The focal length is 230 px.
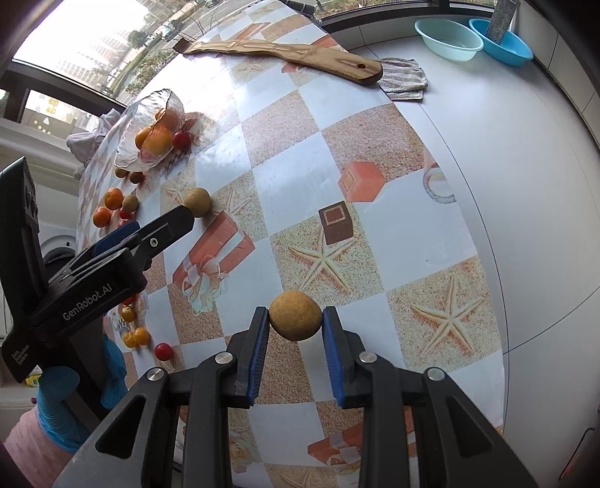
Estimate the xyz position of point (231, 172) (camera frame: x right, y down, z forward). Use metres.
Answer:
(-0.057, -0.076, 0.195)

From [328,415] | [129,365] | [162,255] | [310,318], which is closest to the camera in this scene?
[310,318]

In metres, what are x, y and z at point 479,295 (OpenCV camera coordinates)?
(0.109, 0.023, 0.102)

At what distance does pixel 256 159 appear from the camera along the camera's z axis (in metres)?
0.184

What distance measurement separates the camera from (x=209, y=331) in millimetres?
187

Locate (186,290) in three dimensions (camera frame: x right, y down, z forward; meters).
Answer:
(-0.103, 0.033, 0.202)

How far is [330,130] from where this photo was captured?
0.156 m

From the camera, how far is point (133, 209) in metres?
0.257

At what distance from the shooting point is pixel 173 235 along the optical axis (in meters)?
0.128

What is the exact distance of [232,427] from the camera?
164 mm

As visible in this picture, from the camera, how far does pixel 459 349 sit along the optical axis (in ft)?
0.336

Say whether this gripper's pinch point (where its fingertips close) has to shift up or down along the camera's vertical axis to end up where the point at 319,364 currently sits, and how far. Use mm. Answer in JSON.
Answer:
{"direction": "down", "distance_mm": 36}

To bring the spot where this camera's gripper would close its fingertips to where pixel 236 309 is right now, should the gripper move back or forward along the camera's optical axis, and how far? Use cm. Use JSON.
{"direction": "forward", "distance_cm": 4.7}

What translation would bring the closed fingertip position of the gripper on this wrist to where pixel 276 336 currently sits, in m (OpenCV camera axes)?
(-0.014, 0.021, 0.030)

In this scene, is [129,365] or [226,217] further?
[129,365]

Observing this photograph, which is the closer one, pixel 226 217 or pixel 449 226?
pixel 449 226

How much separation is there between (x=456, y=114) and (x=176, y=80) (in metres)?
0.855

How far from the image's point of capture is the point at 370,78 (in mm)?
139

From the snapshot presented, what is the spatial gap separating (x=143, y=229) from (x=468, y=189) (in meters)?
0.781

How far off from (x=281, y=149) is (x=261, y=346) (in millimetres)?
150

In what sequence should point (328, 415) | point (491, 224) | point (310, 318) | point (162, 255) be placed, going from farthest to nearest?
point (491, 224)
point (162, 255)
point (328, 415)
point (310, 318)

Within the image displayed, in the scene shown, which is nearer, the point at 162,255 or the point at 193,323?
the point at 193,323

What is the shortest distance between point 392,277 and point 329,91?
0.160m

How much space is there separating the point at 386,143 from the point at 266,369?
18.5 cm

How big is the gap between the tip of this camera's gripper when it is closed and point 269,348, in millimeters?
49

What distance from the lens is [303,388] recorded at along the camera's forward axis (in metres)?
0.145

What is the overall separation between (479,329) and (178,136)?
0.327 meters
